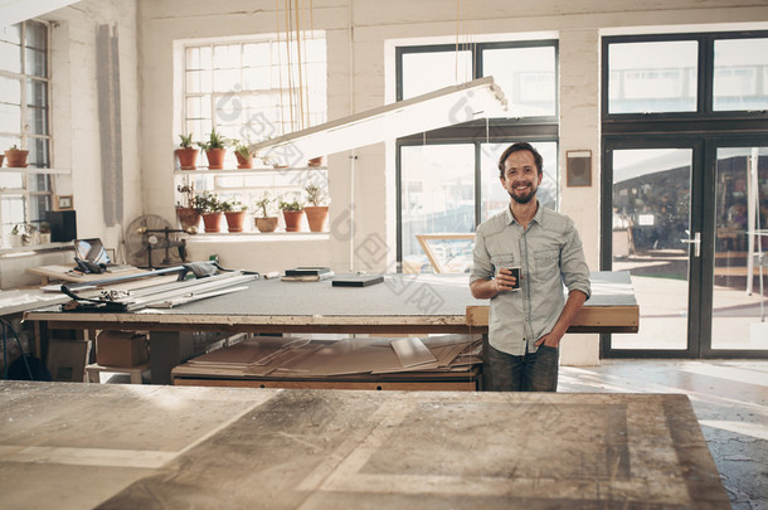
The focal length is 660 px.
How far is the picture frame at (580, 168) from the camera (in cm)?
612.5
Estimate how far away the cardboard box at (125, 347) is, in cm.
350.4
